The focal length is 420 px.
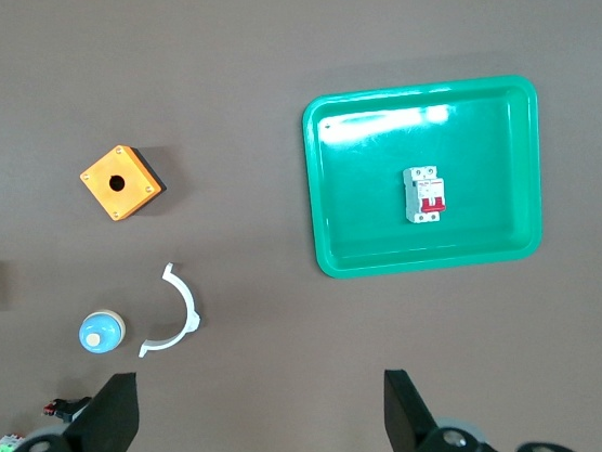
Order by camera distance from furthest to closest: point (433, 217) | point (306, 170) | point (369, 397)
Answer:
1. point (369, 397)
2. point (306, 170)
3. point (433, 217)

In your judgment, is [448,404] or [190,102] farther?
[448,404]

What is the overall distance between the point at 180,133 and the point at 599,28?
622mm

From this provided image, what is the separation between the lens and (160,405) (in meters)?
0.660

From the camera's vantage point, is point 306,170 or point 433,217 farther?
point 306,170

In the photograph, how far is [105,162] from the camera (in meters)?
0.550

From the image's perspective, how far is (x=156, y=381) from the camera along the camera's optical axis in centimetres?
65.5

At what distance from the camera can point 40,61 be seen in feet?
1.937

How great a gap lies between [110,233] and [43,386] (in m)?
0.275

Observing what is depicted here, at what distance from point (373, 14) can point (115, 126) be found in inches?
15.98

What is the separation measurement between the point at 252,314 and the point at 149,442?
0.275 meters

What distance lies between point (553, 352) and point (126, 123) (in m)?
0.747

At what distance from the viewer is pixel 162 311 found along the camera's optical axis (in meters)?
0.642

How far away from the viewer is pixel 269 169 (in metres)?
0.620

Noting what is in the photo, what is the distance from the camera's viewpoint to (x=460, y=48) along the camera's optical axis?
1.989ft

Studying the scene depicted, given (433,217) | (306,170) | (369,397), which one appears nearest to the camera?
(433,217)

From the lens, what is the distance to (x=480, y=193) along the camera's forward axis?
0.634m

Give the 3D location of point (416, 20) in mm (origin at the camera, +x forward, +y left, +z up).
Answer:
(600, -164, 294)

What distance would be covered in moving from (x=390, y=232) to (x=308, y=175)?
0.154m

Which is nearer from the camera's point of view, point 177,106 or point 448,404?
point 177,106

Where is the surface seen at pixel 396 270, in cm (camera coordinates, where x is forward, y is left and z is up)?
(61.9, -14.0, -6.5)

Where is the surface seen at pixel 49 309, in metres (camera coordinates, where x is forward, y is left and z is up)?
(0.635, 0.392, -0.130)

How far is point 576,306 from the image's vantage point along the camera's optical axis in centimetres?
66.0
